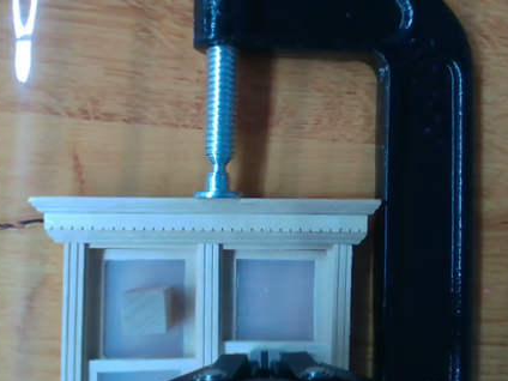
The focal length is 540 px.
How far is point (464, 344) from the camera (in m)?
0.267
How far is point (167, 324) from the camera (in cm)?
25.2
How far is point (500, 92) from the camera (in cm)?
27.6
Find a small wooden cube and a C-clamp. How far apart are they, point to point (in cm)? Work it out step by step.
Small wooden cube: pixel (146, 314), depth ≈ 25.1 cm
C-clamp: pixel (427, 180), depth ≈ 26.4 cm
Offset across the image ≈ 14.8 cm
Depth offset = 26.4 - 25.1 = 1.3 cm
Straight-line distance = √(offset across the image² + depth offset²) = √(14.8² + 1.3²) = 14.9 cm
